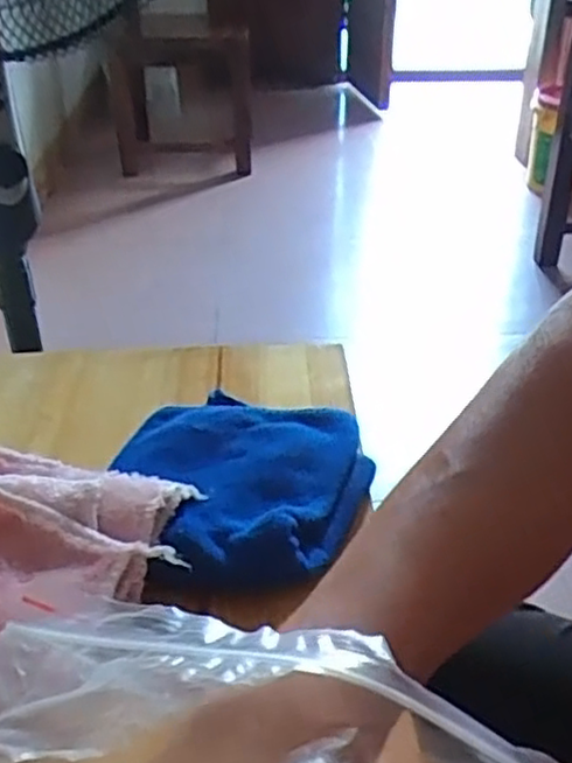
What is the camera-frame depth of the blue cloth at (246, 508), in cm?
41.6
